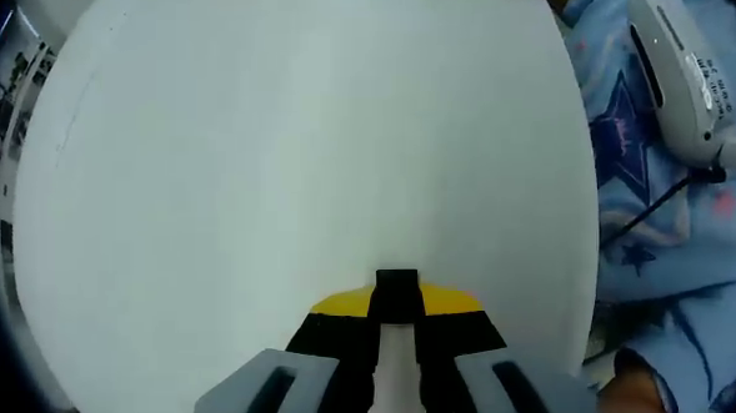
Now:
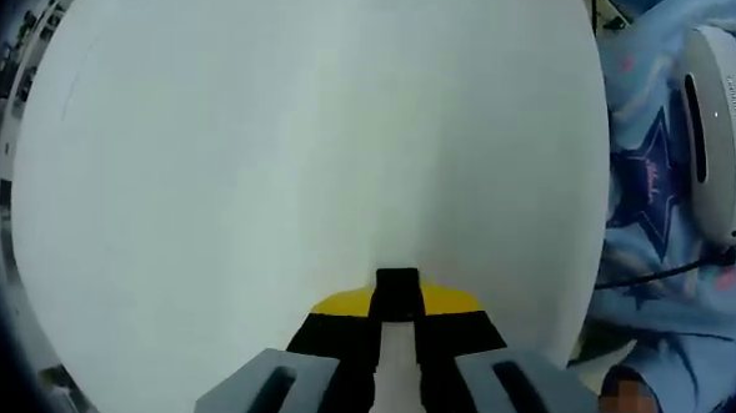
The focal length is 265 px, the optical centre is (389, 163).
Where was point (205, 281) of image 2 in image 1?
[210, 271]
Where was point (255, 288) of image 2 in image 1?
[257, 270]
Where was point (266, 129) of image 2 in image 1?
[263, 129]
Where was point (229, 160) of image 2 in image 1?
[231, 158]
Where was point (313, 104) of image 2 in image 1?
[301, 105]
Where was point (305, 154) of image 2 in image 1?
[297, 145]
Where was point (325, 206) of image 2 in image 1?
[316, 186]
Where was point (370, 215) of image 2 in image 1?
[356, 189]
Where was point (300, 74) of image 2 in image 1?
[289, 83]
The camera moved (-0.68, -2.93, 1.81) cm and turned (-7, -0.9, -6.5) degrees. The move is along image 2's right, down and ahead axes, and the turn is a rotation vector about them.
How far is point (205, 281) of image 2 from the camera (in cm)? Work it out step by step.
Match in image 1: (210, 271)
Lens distortion: too large to triangulate
Depth by eye ≈ 10.9 cm
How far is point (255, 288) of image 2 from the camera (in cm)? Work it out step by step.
Match in image 1: (257, 270)
Lens distortion: too large to triangulate
Depth by eye ≈ 11.1 cm
